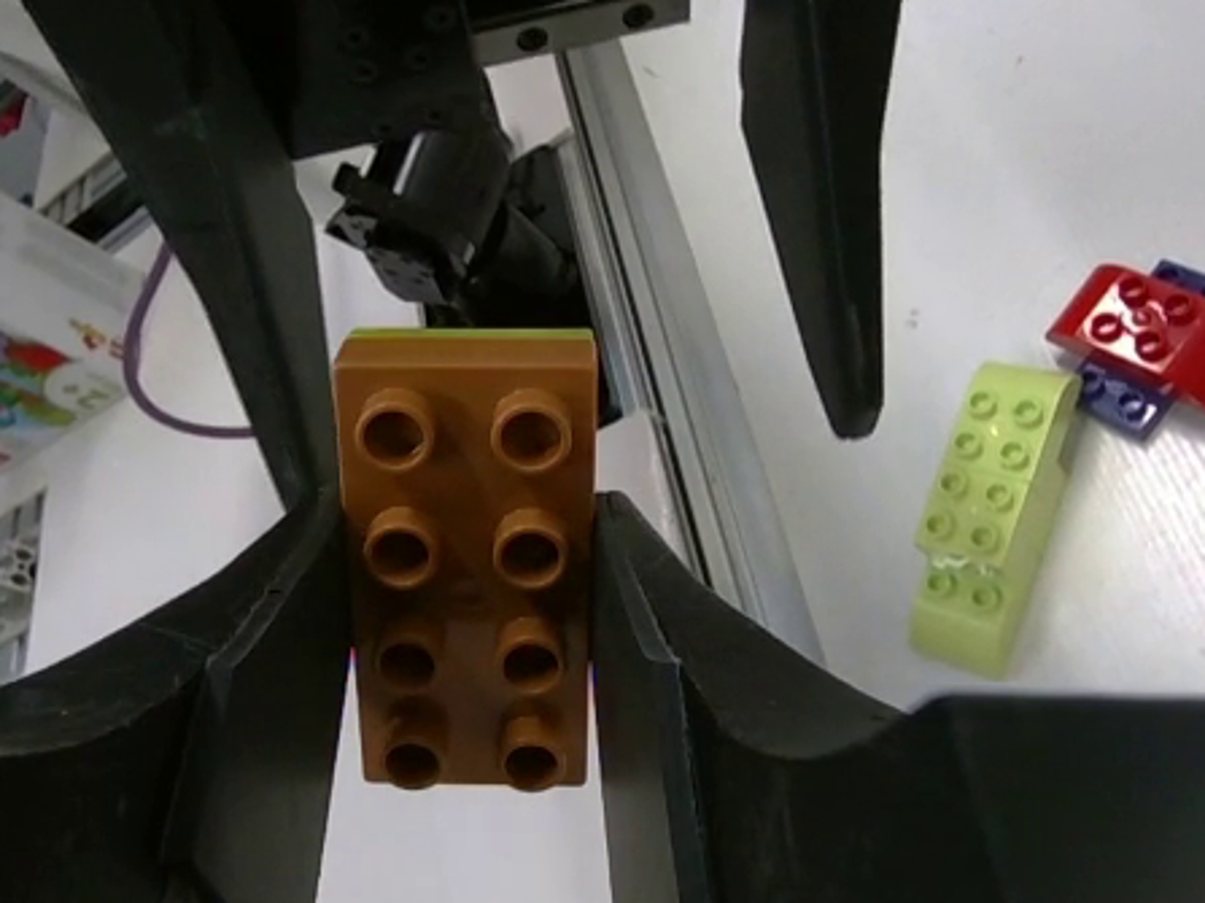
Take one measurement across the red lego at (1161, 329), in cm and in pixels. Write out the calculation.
True size ≈ 3.5 cm
Edge pixels: (1140, 380), (1180, 286)
Size in the image = √((1180 − 1140)² + (380 − 286)²) = 102 px
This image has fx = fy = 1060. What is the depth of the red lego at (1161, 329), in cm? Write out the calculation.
Depth = focal length × true size / size in the image = 1060 × 3.5 / 102 = 36.4 cm
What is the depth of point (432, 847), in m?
0.475
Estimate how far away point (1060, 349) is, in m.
0.406
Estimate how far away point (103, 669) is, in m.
0.082
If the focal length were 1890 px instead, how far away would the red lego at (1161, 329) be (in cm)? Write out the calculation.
Depth = focal length × true size / size in the image = 1890 × 3.5 / 102 = 64.9 cm
